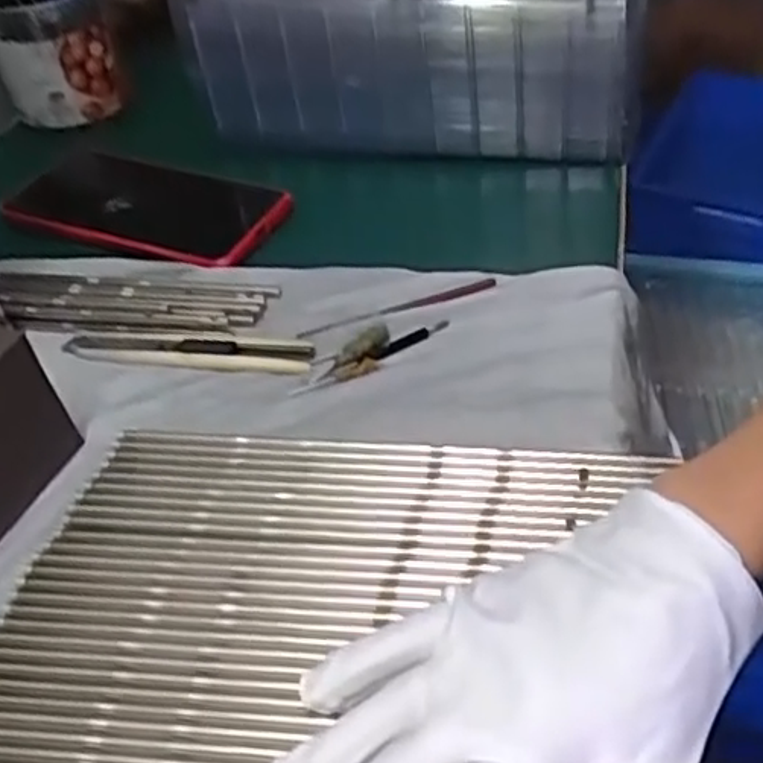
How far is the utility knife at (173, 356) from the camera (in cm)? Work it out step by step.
Edge pixels: (63, 345), (314, 357)
Real size across the view ≈ 12.6 cm
Size in pixels = √((314 - 63)² + (357 - 345)²) = 251 px
Focal length ≈ 930 px
Depth = focal length × real size / size in pixels = 930 × 12.6 / 251 = 46.7 cm
